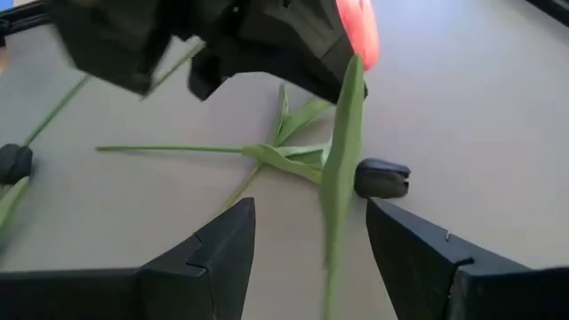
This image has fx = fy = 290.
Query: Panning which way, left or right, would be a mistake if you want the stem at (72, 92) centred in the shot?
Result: right
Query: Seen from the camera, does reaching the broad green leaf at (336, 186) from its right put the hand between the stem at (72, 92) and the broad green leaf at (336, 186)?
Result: no
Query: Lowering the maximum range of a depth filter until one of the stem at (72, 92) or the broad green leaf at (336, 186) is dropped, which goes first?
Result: the stem
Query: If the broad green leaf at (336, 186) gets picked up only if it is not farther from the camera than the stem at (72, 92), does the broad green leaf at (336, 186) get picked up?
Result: yes
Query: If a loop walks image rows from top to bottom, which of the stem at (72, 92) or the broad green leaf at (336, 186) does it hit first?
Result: the stem
